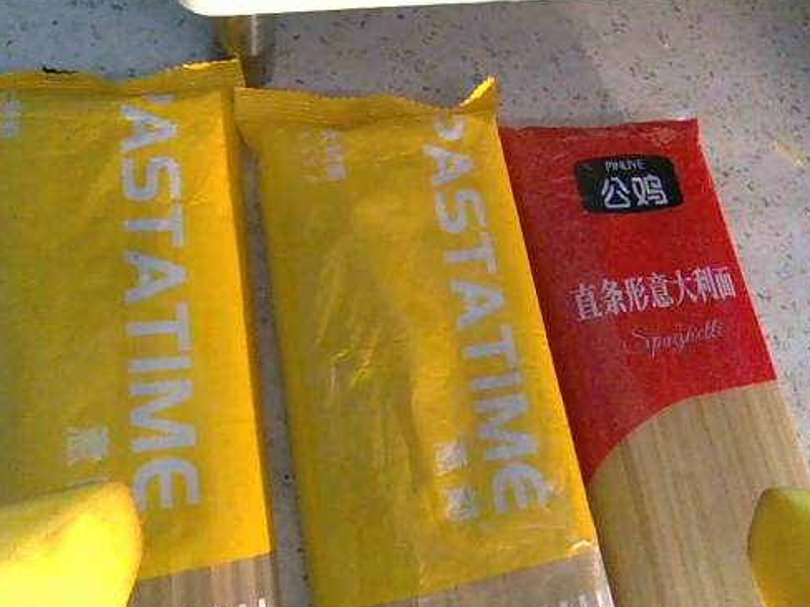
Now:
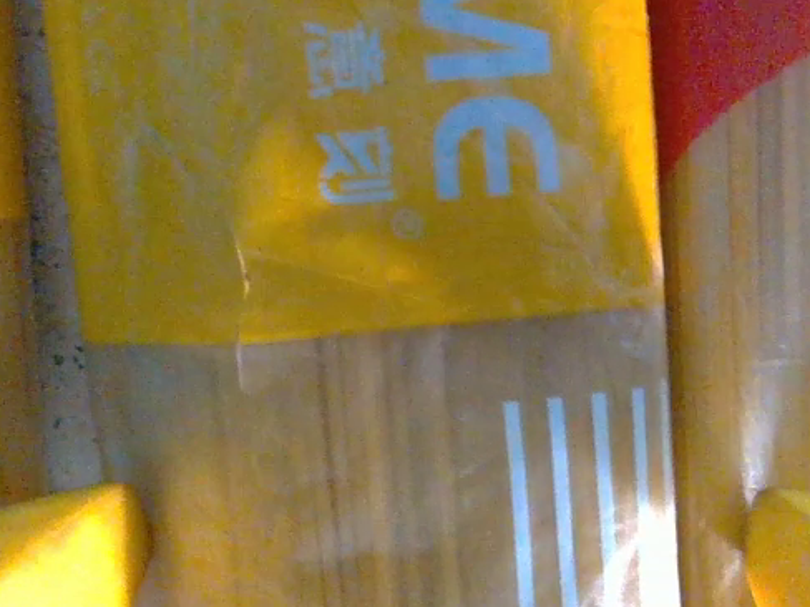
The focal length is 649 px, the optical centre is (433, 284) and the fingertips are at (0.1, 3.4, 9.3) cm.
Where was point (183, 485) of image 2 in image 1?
out of view
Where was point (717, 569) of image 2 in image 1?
out of view
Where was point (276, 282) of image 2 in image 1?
[434, 562]
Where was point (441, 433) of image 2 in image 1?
out of view
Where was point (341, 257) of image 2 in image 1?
[459, 546]
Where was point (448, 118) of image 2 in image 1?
[497, 476]
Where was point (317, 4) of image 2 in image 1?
[437, 433]
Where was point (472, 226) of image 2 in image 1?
[513, 523]
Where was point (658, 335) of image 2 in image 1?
[600, 563]
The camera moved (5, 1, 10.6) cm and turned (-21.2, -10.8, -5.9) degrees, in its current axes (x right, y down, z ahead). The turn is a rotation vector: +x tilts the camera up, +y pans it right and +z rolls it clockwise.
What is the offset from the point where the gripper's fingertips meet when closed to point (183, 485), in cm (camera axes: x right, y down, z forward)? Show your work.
Same point in image 1: out of view, so can't triangulate
Depth ~ 8.7 cm
Right of the camera = (x - centre x) * depth / focal length = (183 - 433) * 8.7 / 649 = -3.4 cm
Down from the camera = (y - centre y) * depth / focal length = (485 - 284) * 8.7 / 649 = 2.7 cm
From the fingertips = (right, down, depth) - fingertips = (-3.4, 2.7, 8.7) - (0.1, 3.4, 9.3) = (-3.5, -0.7, -0.6) cm
Between the fingers? maybe
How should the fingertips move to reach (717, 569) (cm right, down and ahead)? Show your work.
Same point in image 1: out of view, so can't triangulate
Depth ~ 9.4 cm
Right of the camera = (x - centre x) * depth / focal length = (717 - 433) * 9.4 / 649 = 4.1 cm
Down from the camera = (y - centre y) * depth / focal length = (569 - 284) * 9.4 / 649 = 4.1 cm
From the fingertips = (right, down, depth) - fingertips = (4.1, 4.1, 9.4) - (0.1, 3.4, 9.3) = (4.0, 0.7, 0.1) cm
Between the fingers? maybe
